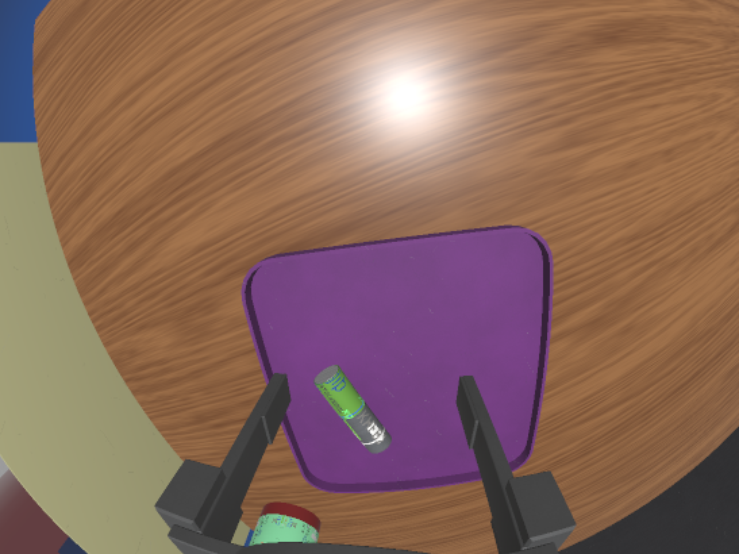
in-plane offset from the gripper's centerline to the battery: Left 0.5 inches, down 0.8 inches
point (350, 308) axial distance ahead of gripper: 1.0 inches
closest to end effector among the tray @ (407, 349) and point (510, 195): The tray
